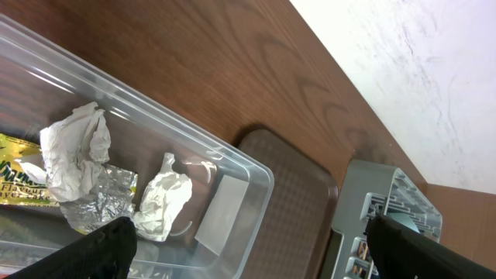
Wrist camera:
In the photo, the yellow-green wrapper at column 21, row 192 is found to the left of the gripper.
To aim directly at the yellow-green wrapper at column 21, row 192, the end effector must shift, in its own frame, down.
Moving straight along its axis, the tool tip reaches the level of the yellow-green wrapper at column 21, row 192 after 10.2 cm.
